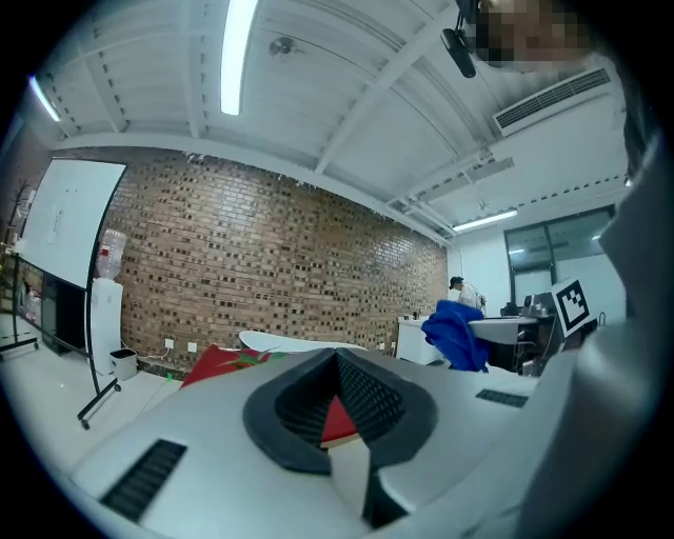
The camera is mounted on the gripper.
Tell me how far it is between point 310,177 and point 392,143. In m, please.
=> 1.44
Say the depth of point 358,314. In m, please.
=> 2.54
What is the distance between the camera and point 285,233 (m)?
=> 2.16
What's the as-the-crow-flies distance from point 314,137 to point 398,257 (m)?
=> 2.69
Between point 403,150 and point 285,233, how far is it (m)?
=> 2.29
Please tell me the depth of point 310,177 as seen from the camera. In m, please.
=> 2.50
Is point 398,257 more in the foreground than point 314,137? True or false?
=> False.
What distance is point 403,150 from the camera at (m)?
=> 2.17
